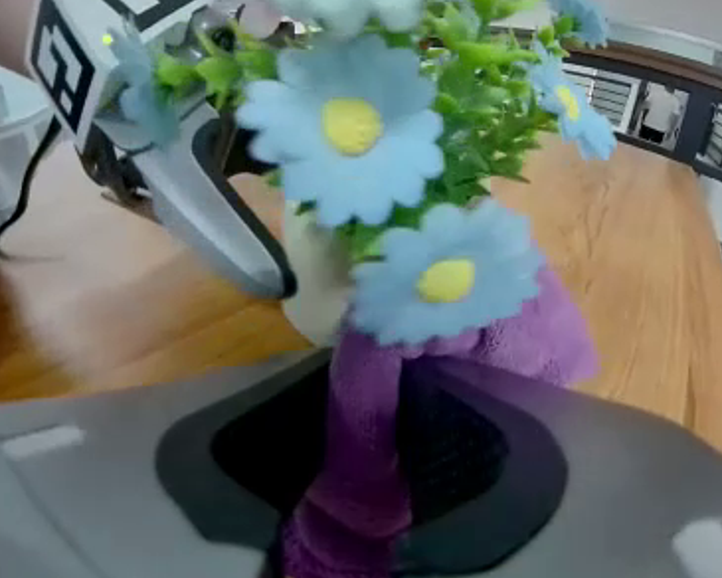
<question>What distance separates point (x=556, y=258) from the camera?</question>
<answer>Looking through the camera, point (x=556, y=258) is about 22.4 centimetres away.</answer>
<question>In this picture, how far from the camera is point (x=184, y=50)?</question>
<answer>Point (x=184, y=50) sits 10.5 centimetres from the camera.</answer>
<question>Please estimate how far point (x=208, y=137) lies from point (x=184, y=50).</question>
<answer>Measured in 3D, the distance from point (x=208, y=137) to point (x=184, y=50) is 4.9 centimetres.</answer>
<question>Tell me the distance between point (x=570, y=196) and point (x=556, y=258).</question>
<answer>The vector from point (x=570, y=196) to point (x=556, y=258) has a length of 14.3 centimetres.</answer>
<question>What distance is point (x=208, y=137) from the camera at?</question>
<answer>The distance from the camera to point (x=208, y=137) comes out to 12.4 centimetres.</answer>
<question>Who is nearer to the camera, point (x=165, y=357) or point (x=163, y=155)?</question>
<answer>Between point (x=165, y=357) and point (x=163, y=155), the one that comes first in depth is point (x=163, y=155).</answer>
